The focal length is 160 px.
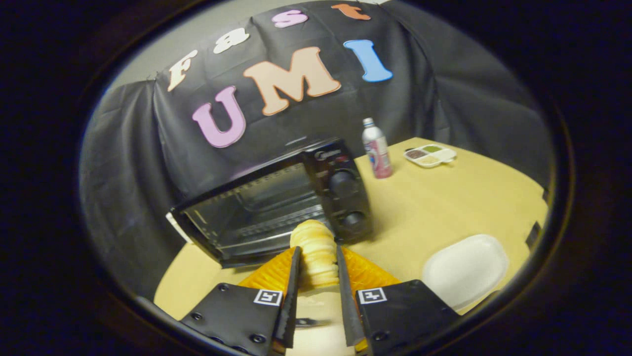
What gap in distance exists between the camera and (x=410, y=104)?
1.960ft

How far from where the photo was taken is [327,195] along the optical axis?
0.215 m

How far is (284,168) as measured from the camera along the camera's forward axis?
0.200 metres

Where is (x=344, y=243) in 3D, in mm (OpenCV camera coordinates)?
(48, 130, 292)

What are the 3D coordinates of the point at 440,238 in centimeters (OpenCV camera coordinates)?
(21.0, 10.8, 20.7)

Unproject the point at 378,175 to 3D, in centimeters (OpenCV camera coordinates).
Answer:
(17.8, -3.0, 46.9)

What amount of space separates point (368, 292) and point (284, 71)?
772mm

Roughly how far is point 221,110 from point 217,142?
18.4 centimetres

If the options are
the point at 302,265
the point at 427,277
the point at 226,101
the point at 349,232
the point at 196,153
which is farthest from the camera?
the point at 196,153

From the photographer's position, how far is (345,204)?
22.3 centimetres

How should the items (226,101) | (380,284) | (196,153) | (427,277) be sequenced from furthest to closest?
(196,153) > (226,101) > (427,277) > (380,284)

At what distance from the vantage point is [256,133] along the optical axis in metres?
0.642

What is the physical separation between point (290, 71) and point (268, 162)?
1.966 feet

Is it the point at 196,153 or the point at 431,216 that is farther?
the point at 196,153

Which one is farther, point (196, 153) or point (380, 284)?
point (196, 153)

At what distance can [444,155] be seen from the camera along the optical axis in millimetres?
423

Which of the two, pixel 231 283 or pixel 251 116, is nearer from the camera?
pixel 231 283

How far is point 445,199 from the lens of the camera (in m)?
0.283

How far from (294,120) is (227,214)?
0.497m

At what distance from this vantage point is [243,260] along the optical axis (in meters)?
0.266

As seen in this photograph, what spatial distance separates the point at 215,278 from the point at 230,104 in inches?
29.88

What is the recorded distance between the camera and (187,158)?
675 mm

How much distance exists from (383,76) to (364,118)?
27.0 centimetres
